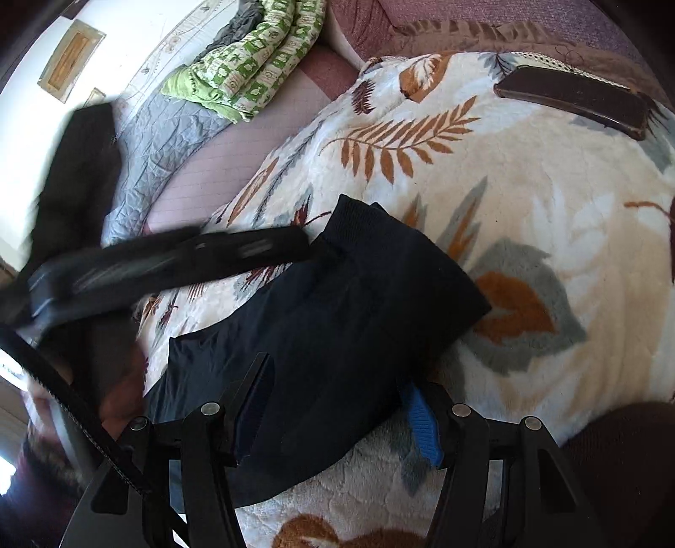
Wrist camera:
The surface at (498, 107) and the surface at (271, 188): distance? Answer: 13.6 in
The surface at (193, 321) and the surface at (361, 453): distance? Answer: 13.3 in
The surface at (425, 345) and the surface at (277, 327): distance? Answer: 4.4 in
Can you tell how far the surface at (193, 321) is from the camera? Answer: 14.1 in
